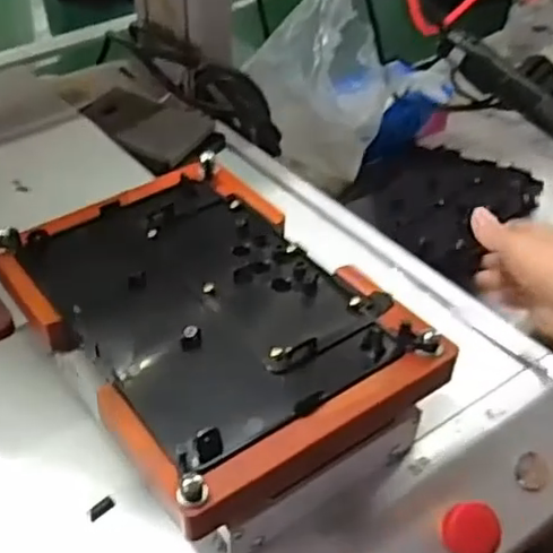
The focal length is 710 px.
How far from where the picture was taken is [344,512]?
0.354m

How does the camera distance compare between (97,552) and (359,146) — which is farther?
(359,146)

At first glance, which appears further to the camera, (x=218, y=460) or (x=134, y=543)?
(x=134, y=543)

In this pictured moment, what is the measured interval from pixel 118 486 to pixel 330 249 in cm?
24.1

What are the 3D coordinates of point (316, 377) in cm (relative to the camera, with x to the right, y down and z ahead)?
(1.8, 4.9, 33.9)

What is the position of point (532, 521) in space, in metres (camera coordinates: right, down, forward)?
(0.139, 0.136, 0.395)

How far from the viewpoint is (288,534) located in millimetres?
338

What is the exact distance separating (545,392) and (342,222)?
0.195 m

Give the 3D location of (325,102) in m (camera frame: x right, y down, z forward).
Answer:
(0.041, -0.153, 0.658)

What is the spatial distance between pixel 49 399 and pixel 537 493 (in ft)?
0.921

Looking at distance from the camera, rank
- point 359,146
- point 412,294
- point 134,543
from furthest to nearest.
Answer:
1. point 359,146
2. point 412,294
3. point 134,543

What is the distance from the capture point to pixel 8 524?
1.114 ft

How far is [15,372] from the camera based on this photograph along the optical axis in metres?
0.411

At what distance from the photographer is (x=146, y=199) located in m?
0.436

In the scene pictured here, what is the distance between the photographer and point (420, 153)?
2.664ft

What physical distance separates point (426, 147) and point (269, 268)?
46.9 cm

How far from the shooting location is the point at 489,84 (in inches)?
33.06

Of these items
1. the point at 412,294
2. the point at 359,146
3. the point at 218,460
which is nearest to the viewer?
the point at 218,460

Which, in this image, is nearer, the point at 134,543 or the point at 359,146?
the point at 134,543

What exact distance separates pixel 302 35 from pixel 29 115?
26.1 cm

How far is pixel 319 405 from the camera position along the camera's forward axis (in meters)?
0.324

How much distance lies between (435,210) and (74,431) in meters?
0.430

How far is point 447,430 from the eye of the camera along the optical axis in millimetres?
396
